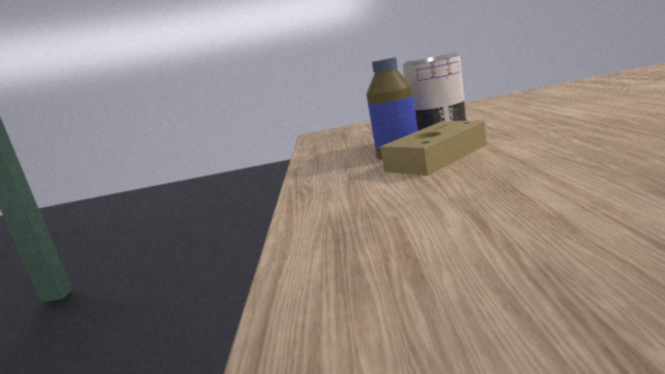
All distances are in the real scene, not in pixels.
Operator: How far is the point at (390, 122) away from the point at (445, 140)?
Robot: around 8 centimetres
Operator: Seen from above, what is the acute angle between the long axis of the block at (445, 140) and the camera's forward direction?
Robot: around 51°
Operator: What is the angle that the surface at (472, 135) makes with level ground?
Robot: around 90°
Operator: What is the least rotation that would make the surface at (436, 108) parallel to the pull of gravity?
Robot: around 0°
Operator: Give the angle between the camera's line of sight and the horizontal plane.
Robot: around 16°
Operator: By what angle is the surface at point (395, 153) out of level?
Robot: around 89°
